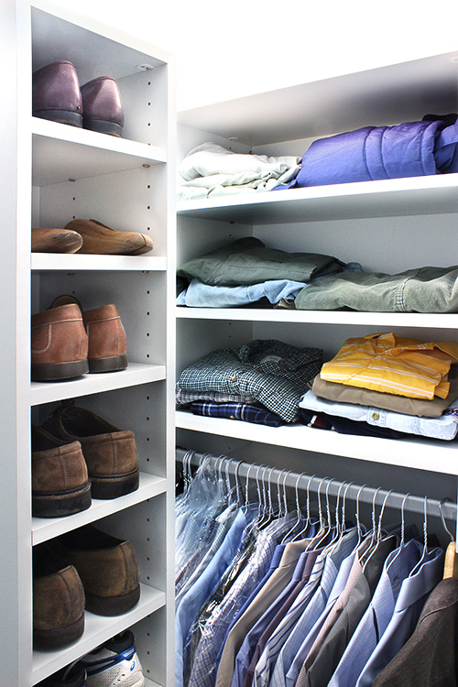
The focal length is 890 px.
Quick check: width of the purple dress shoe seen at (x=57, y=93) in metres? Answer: 0.10m.
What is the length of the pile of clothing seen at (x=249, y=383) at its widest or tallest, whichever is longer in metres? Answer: 0.35m.
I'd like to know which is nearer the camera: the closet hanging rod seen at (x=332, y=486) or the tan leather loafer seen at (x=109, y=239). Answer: The tan leather loafer.
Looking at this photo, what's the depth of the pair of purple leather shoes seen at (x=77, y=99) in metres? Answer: 1.50m.
